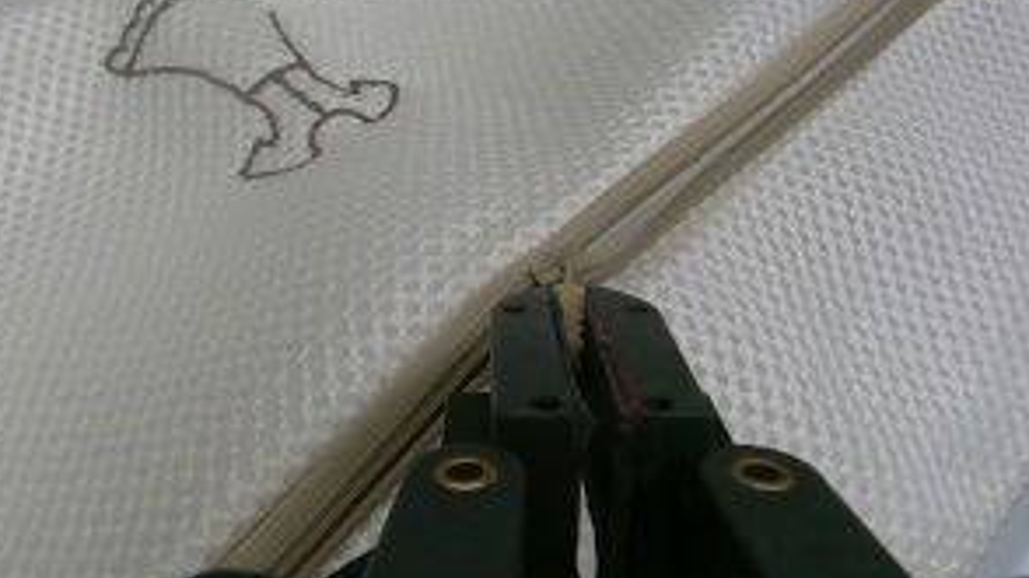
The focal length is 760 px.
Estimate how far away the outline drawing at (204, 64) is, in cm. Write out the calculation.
Actual size ≈ 6.7 cm
Endpoints: (129, 21), (324, 132)
Size in pixels = √((324 - 129)² + (132 - 21)²) = 224 px
Distance = focal length × actual size / size in pixels = 760 × 6.7 / 224 = 22.7 cm
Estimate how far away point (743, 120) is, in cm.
17.5
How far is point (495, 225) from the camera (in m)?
0.157
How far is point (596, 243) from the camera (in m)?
0.156
